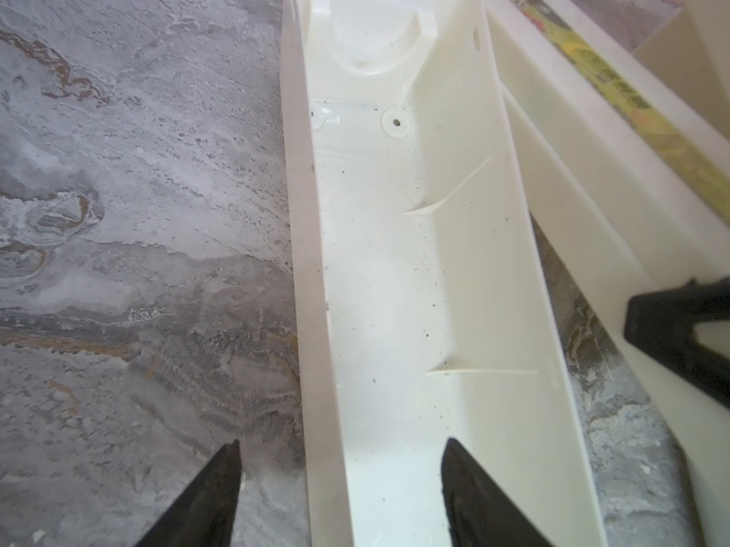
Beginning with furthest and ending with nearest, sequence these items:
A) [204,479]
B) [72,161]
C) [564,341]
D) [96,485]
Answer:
[564,341] → [72,161] → [96,485] → [204,479]

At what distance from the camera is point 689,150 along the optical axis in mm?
114

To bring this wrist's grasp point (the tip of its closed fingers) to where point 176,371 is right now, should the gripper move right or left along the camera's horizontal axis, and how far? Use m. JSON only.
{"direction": "left", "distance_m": 0.074}

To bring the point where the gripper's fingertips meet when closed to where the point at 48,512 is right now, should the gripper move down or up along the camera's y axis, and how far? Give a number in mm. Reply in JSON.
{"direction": "down", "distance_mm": 30}

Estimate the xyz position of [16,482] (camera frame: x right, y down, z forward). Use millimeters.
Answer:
(-129, 72, 100)

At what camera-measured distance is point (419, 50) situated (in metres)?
0.170

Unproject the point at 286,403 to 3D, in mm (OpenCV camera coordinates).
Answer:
(-37, 56, 137)

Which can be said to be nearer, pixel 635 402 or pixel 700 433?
pixel 700 433

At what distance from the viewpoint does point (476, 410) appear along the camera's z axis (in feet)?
0.524

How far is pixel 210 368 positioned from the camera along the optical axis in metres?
0.130

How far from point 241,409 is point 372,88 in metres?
0.179

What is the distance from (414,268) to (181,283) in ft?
0.390

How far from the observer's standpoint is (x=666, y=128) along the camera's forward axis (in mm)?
119

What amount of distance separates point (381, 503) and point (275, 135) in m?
0.182

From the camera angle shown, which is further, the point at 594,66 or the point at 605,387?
the point at 605,387

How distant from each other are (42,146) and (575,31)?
9.57 inches

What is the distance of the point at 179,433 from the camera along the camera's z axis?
0.121 meters

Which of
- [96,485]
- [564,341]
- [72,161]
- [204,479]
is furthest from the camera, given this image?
[564,341]

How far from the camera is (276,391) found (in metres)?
0.137

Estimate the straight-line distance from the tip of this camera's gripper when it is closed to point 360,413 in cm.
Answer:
5.4

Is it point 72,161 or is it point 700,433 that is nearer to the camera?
point 700,433

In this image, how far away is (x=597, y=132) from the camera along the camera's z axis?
11.6 centimetres

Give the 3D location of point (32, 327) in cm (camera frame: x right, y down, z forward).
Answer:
(-13.5, 2.0, 11.2)

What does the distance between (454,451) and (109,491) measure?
130mm

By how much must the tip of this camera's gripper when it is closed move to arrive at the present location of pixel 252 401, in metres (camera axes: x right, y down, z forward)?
(-0.043, 0.001, 0.039)

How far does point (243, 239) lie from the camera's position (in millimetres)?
148

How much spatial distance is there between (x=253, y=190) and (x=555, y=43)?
14.8 centimetres
